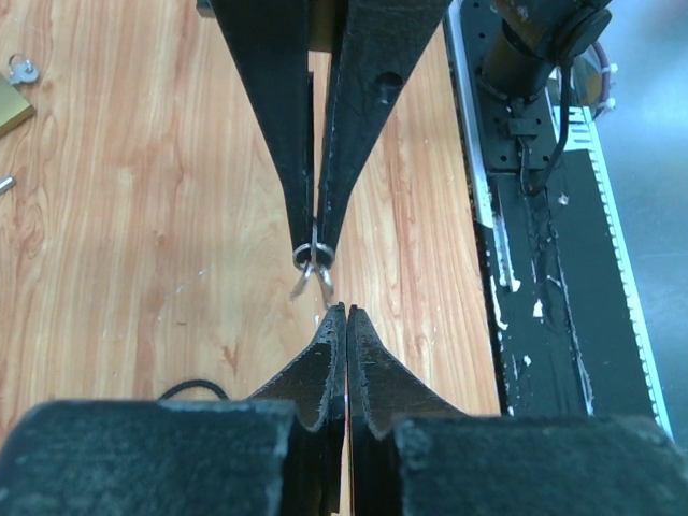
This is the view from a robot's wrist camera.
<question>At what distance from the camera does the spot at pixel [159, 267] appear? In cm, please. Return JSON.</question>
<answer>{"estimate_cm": 36.9}</answer>
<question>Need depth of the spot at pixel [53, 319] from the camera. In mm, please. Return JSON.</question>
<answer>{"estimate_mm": 349}</answer>
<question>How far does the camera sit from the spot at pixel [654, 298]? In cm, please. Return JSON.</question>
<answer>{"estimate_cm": 39.1}</answer>
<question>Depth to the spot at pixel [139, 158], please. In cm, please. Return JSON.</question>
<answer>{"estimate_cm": 39.8}</answer>
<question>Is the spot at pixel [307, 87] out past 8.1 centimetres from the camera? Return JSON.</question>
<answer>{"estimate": true}</answer>
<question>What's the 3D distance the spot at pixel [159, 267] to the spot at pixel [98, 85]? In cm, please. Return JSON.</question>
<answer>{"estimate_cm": 18.5}</answer>
